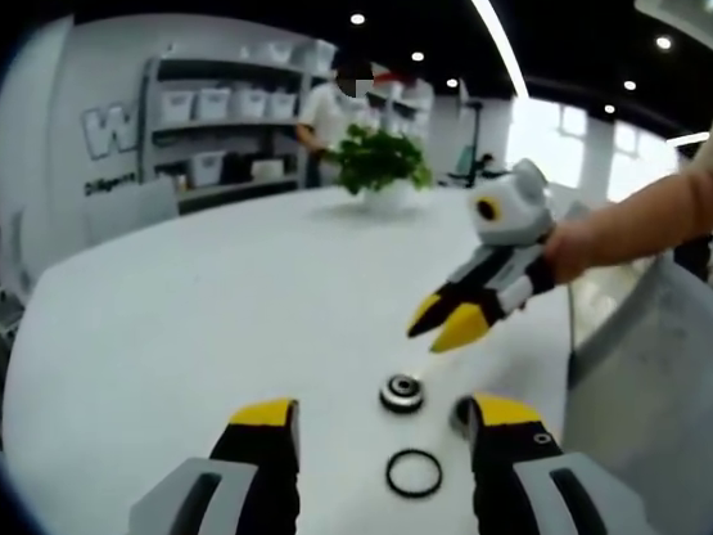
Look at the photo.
> From the camera's viewpoint, is the spot at <255, 287> closer in than the spot at <522, 103>?
yes
> Given the spot at <533, 427> and the spot at <382, 511>, return the one farther from the camera.
the spot at <382, 511>
> Quick one: depth of the spot at <450, 484>? A rough figure will do.
16 centimeters
> Distance of the spot at <533, 427> relative to the spot at <255, 287>? A rough figure will do.
44 centimeters
> Relative to the camera, is the spot at <422, 85> farther off than the spot at <384, 281>?
yes
> If you stretched a string from the spot at <522, 103> straight to the spot at <422, 85>, how long would it be? A rough figure will do.
190 centimeters
